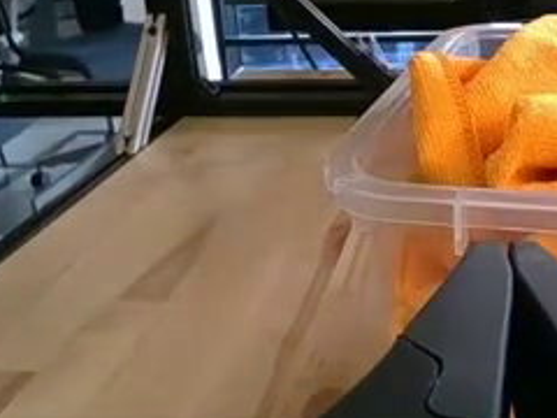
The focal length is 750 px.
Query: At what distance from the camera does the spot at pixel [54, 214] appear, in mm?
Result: 629 millimetres
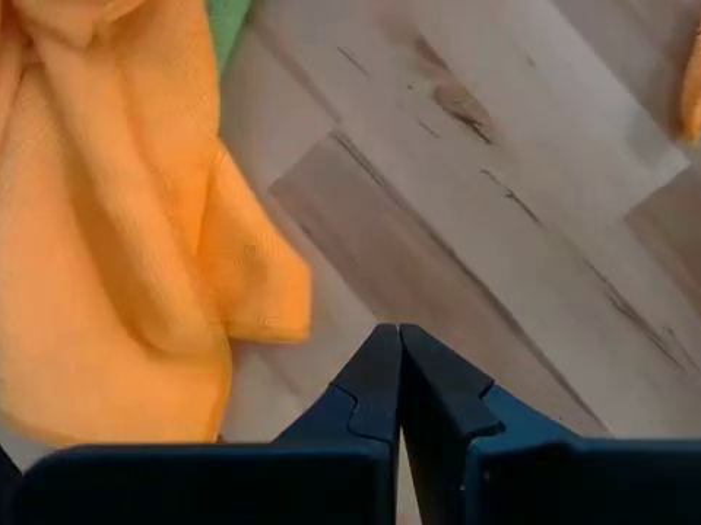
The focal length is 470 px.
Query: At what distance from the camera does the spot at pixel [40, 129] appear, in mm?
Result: 164 millimetres
